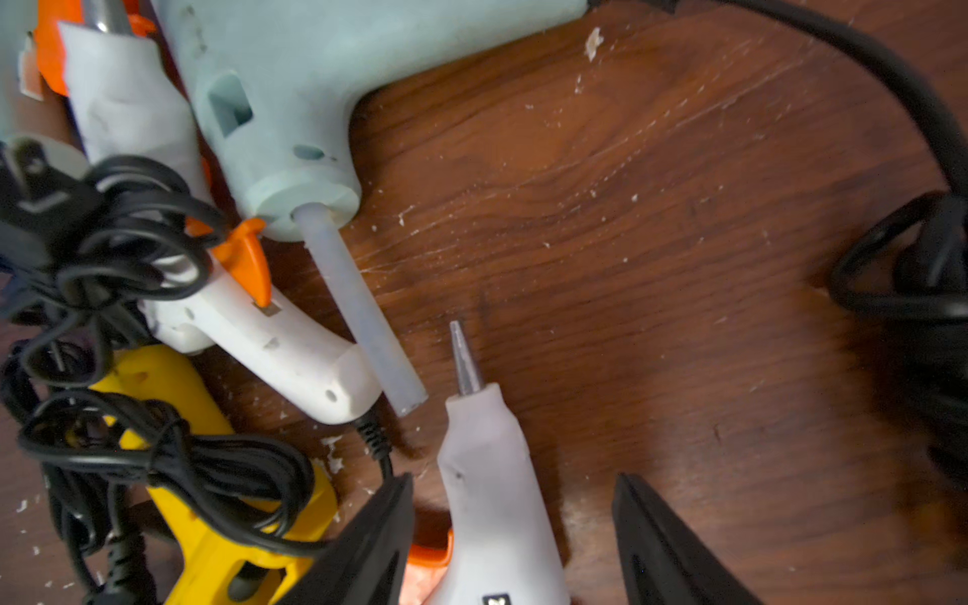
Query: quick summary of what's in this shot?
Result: Several glue guns in pale blue, white and yellow, some with bundled black cords, lie on a brown wood-grain surface, with two dark gripper fingers at the bottom edge.
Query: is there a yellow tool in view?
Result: Yes, at the lower left.
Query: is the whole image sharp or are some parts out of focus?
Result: Some parts are out of focus, especially the dark cable at the right and the gripper fingers at the bottom.
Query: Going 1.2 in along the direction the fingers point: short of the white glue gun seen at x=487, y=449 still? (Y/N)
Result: N
